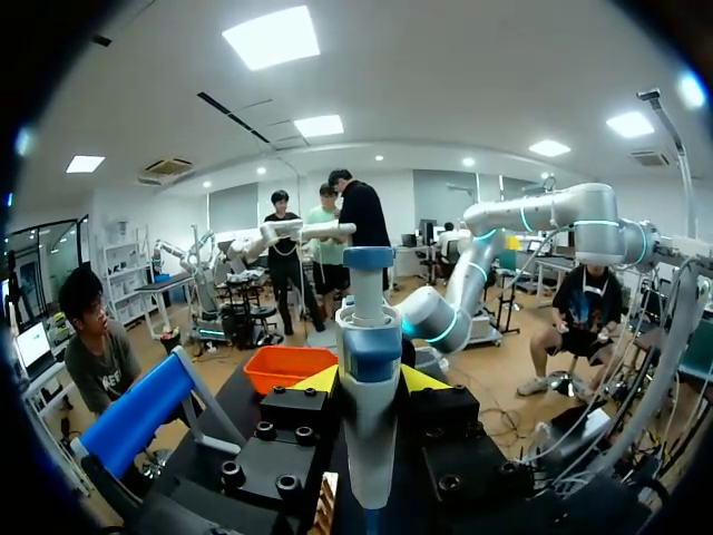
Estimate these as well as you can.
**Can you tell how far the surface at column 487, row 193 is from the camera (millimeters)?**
Around 5125 millimeters

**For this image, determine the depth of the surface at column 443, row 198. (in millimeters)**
Around 5254 millimeters

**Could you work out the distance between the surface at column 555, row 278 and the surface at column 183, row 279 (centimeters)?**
Around 677.6 centimeters

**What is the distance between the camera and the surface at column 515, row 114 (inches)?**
Around 77.3 inches

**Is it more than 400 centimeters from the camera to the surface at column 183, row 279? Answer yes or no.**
No

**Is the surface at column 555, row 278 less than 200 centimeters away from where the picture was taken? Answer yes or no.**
No

